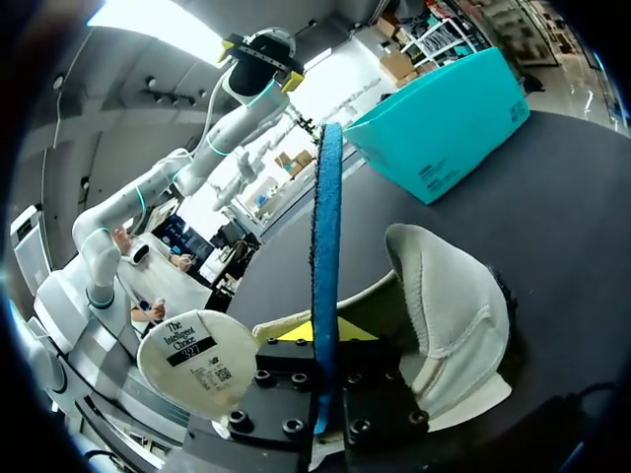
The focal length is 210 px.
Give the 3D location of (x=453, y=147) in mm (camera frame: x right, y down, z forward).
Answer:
(165, -127, 219)

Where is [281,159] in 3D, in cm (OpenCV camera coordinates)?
(-104.7, -184.0, 421.8)

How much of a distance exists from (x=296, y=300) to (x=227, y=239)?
85.98 inches

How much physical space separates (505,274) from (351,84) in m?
4.86

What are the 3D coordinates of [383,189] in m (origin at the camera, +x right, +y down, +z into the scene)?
(0.114, -0.112, 0.419)

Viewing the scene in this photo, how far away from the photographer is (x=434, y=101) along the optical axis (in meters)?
0.19

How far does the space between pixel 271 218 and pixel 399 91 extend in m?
1.21

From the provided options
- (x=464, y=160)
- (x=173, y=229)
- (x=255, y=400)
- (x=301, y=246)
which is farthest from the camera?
(x=173, y=229)

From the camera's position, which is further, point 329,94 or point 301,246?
point 329,94

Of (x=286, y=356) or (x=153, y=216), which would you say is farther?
(x=153, y=216)

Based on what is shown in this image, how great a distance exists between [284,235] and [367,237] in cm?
50.3

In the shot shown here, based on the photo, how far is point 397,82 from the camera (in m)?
1.81

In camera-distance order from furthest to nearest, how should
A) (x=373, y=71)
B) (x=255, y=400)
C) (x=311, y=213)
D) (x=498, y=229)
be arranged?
(x=373, y=71)
(x=311, y=213)
(x=498, y=229)
(x=255, y=400)

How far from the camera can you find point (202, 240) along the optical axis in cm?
254.1

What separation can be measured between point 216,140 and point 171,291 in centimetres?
100.8

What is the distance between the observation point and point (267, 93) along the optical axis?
14.94 inches

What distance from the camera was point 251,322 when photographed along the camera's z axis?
0.42 m

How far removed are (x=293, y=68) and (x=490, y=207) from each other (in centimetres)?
32.0

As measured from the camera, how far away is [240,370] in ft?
0.33

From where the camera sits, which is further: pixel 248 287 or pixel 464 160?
pixel 248 287

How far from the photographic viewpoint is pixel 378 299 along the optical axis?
107 mm

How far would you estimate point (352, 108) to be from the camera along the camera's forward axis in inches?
128.41

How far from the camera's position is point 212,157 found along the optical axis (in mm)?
507
